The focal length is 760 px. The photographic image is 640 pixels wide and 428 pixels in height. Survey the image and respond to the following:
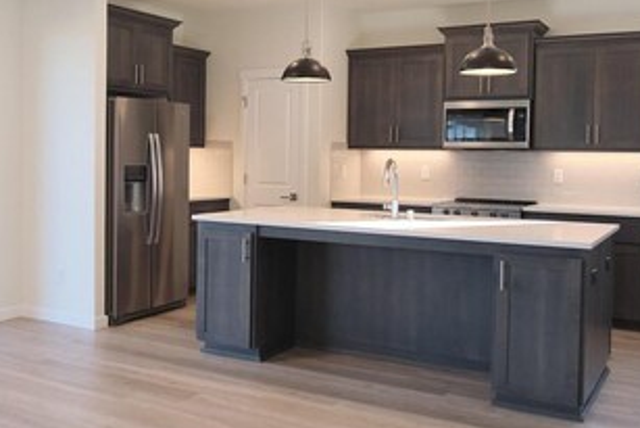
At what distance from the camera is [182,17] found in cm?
756

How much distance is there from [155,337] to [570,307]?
2.94 metres

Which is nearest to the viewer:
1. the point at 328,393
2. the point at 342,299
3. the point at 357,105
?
the point at 328,393

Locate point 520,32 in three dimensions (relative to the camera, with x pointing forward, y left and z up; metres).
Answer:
(6.56, -1.67, 1.52)

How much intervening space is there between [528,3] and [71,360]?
493 cm

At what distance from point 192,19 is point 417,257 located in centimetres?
408

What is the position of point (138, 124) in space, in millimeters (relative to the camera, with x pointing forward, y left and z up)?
(5949, 1441, 707)

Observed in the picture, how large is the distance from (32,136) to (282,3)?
2.65m

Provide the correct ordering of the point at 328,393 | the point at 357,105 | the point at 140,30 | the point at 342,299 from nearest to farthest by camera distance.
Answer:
1. the point at 328,393
2. the point at 342,299
3. the point at 140,30
4. the point at 357,105

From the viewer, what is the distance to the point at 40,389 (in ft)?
13.6

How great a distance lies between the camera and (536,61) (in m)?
6.60

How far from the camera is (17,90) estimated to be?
5.96m

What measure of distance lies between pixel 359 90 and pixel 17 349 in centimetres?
399

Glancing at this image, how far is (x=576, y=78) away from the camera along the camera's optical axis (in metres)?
6.48

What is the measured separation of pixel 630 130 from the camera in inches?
249

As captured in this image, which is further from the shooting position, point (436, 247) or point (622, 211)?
point (622, 211)

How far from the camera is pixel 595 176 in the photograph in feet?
22.2

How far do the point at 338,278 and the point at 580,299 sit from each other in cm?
169

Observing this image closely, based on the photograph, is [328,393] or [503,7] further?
[503,7]

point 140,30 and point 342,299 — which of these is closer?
point 342,299

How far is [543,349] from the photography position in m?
3.97

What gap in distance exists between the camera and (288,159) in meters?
7.21

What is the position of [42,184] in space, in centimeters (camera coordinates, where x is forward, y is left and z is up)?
(592, 221, 23)
